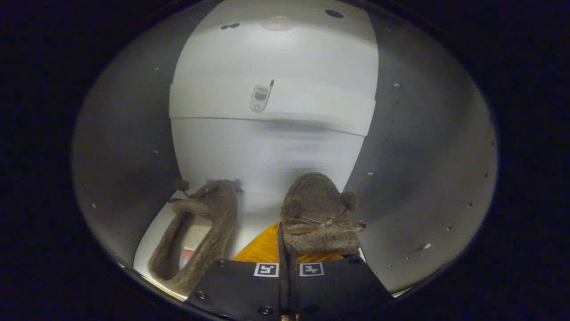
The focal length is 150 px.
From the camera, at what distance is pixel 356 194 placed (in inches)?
8.82

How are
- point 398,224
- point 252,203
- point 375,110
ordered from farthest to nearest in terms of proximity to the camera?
point 252,203
point 375,110
point 398,224

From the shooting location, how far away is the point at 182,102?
17.4 centimetres

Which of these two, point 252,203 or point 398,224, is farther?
point 252,203

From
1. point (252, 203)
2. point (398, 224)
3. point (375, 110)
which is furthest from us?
point (252, 203)

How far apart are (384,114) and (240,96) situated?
0.699 feet

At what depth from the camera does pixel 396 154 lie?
144mm

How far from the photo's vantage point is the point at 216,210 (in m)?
0.145

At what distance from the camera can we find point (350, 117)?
0.667 ft

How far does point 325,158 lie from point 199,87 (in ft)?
0.823

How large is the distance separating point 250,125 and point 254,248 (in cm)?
18.8

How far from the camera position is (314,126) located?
0.212m

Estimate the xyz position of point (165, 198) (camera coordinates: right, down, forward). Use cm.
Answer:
(-23.3, 6.9, 19.7)

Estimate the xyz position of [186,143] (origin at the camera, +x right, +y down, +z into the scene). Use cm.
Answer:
(-18.6, -4.8, 21.6)

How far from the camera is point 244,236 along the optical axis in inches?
7.17

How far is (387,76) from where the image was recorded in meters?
0.139

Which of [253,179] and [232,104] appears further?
[253,179]

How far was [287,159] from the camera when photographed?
0.790 ft

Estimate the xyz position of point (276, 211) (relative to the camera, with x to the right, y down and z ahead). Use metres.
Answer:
(-0.021, 0.091, 0.241)

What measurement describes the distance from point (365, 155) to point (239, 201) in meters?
0.240

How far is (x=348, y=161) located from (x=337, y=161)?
21 mm

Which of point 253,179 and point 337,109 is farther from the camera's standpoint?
point 253,179

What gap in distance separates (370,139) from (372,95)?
0.285 ft
